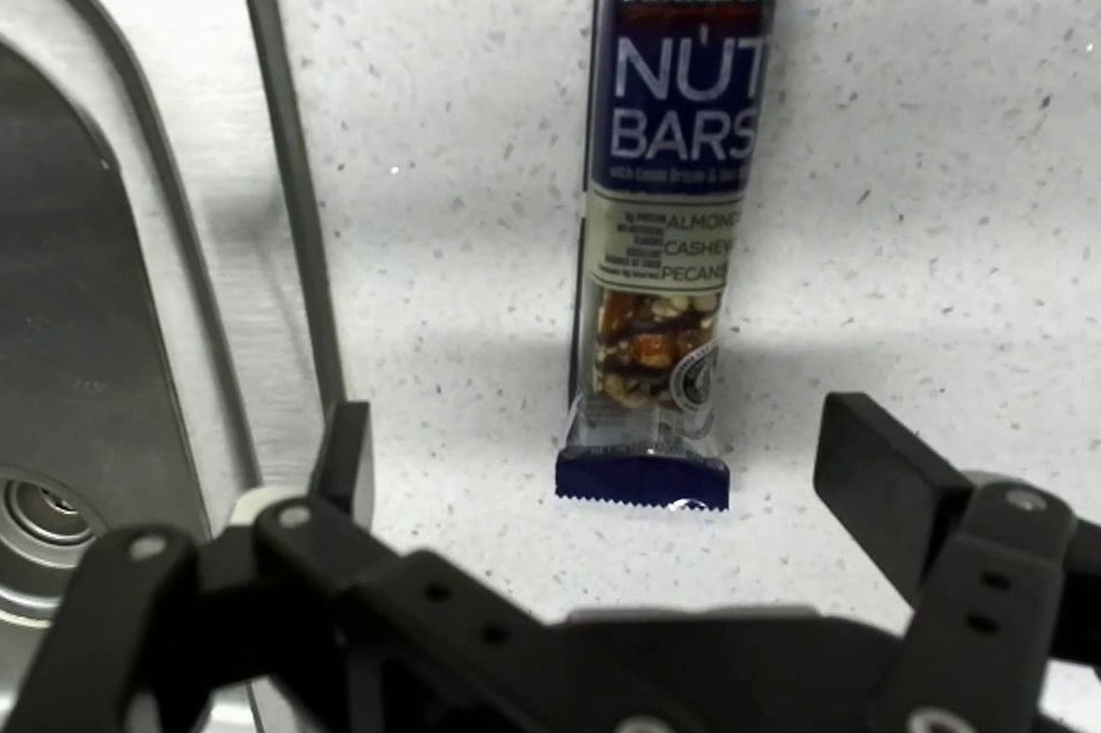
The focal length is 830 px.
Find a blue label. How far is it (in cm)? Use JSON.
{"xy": [681, 50], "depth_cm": 16.4}
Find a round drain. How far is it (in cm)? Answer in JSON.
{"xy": [8, 527], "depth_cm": 47.7}
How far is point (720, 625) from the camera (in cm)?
9.3
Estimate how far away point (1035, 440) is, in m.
0.222
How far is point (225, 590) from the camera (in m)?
0.108
